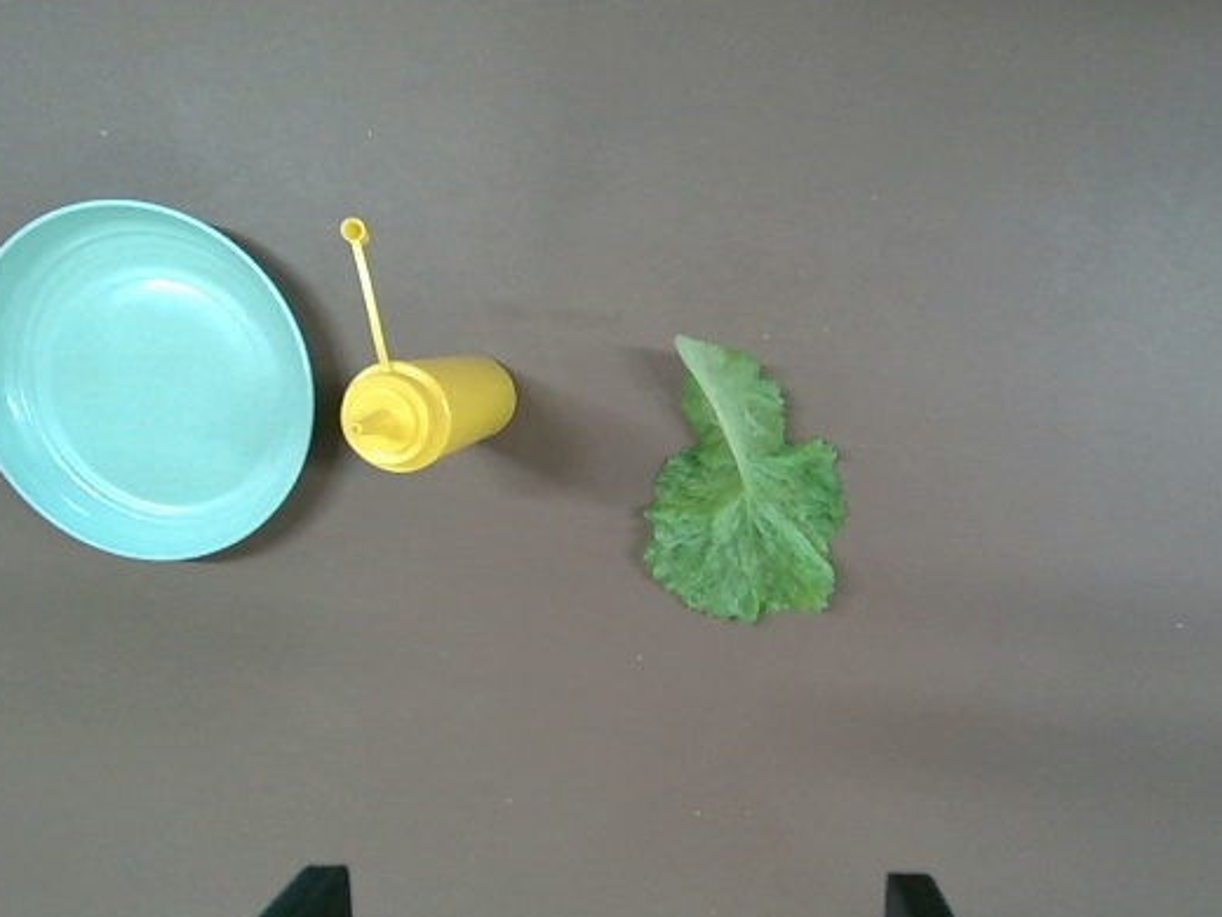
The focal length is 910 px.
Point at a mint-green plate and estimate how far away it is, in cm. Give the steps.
Pixel: (137, 382)
Opposite edges: (5, 245), (274, 514)
Apparent size = sqrt((274 - 5)^2 + (514 - 245)^2) = 380 px
True size ≈ 20.2 cm
Depth = focal length * true size / apparent size = 910 * 20.2 / 380 = 48.4 cm
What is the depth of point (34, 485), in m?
0.53
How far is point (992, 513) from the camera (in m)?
0.53
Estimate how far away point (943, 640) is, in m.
0.55
